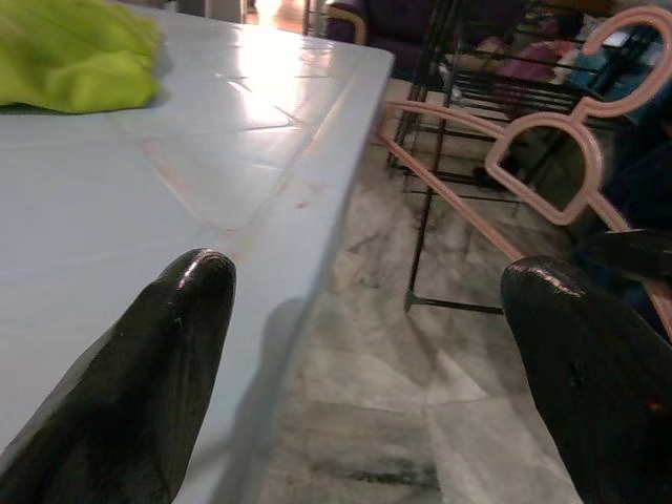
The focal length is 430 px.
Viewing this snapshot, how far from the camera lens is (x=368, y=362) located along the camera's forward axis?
104.6 centimetres

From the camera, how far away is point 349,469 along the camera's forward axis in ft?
2.762

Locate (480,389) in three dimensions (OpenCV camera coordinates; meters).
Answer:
(0.343, 0.340, 1.041)

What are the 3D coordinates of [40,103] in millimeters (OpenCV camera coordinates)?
(-192, -94, 269)

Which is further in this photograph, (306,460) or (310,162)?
(306,460)

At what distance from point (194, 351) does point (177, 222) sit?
0.131 metres

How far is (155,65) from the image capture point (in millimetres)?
371

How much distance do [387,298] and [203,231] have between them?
1075mm

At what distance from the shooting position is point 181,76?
365mm

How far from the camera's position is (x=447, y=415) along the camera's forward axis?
0.970m

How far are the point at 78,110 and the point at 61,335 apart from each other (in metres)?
0.208

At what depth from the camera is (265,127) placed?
30.0cm

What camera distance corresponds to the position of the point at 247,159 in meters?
0.255

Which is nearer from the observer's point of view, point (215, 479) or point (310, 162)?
point (215, 479)

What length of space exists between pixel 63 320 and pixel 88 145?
0.140 metres

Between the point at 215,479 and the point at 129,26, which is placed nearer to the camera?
the point at 215,479

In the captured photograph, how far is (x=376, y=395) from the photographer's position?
3.214ft
